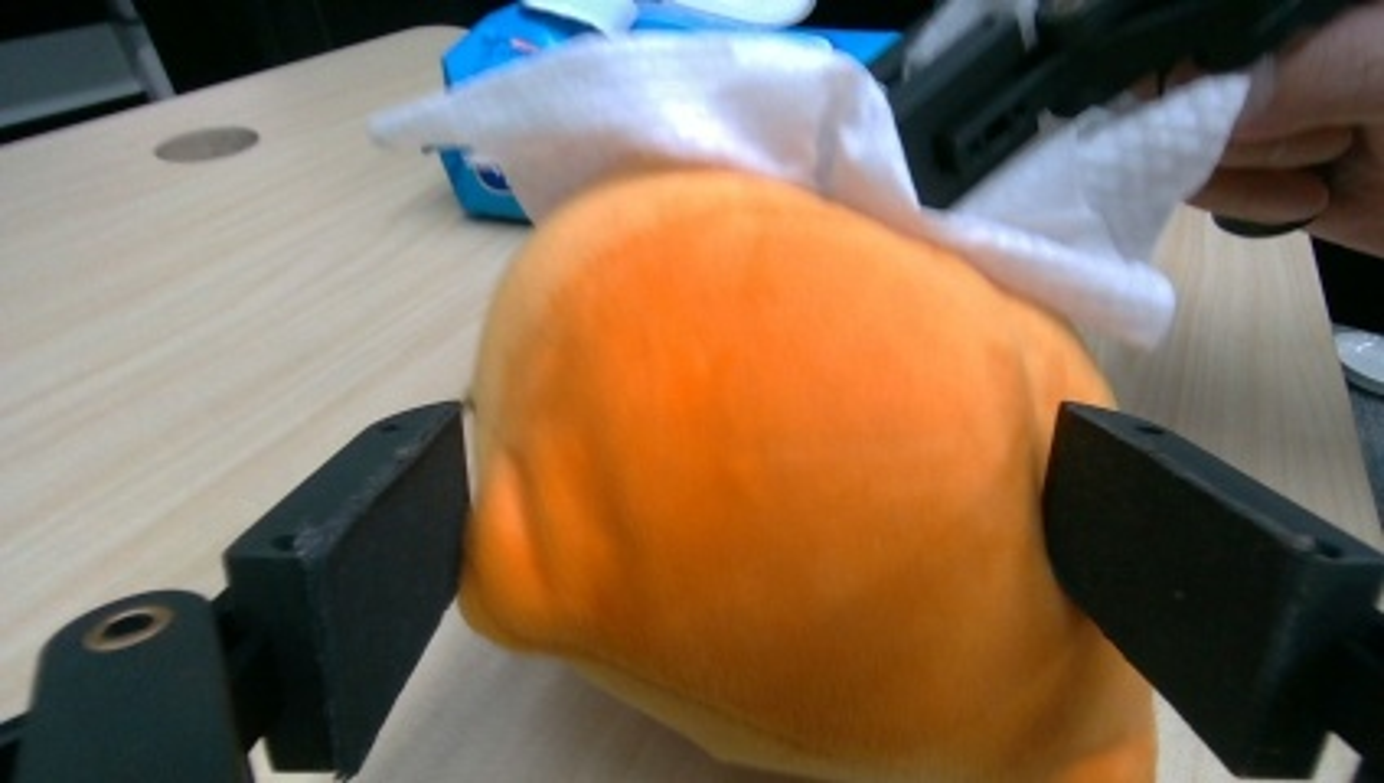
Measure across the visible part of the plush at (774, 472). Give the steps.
True size ≈ 7.3 cm
Edges: (479, 469), (1044, 476)
Size in pixels = sqrt((1044 - 479)^2 + (476 - 469)^2) = 565 px
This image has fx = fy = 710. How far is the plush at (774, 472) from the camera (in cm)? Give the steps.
Depth = focal length * true size / size in pixels = 710 * 7.3 / 565 = 9.2 cm
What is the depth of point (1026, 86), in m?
0.12
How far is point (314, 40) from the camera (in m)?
1.39
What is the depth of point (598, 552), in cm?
9.8
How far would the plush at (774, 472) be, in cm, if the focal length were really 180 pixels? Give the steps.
Depth = focal length * true size / size in pixels = 180 * 7.3 / 565 = 2.3 cm
